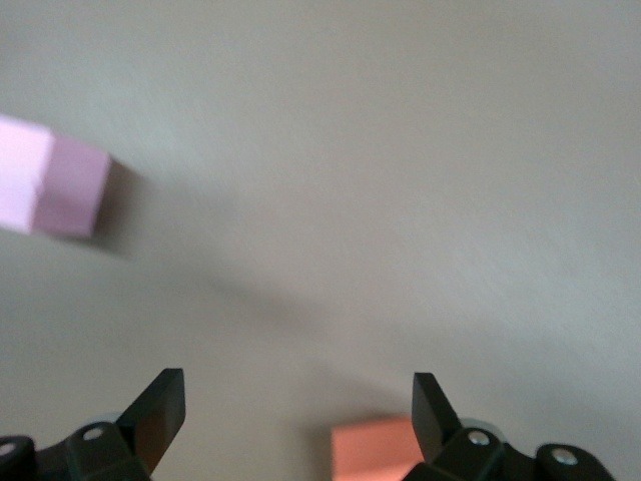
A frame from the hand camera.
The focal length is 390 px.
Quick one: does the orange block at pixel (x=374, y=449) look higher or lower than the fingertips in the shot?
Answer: lower
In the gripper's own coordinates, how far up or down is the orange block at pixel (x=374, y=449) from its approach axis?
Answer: 0.081 m down
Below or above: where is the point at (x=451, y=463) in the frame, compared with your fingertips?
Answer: below
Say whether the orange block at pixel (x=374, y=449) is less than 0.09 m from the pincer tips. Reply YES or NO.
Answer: NO
